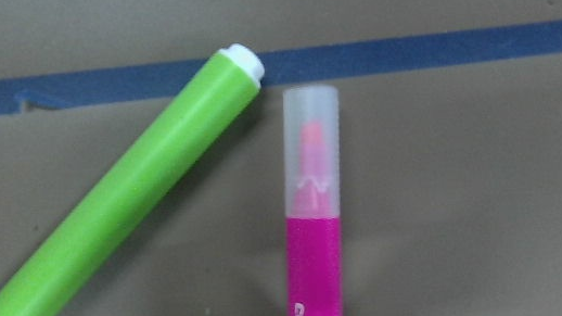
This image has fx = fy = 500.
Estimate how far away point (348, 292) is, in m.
0.153
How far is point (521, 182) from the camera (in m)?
0.156
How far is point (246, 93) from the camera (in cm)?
13.7
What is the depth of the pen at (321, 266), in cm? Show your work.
Physical size ≈ 1.3 cm
Endpoints: (287, 267), (340, 266)
Size in pixels = sqrt((340 - 287)^2 + (267 - 266)^2) = 53 px
Depth = focal length * physical size / size in pixels = 500 * 1.3 / 53 = 12.3 cm
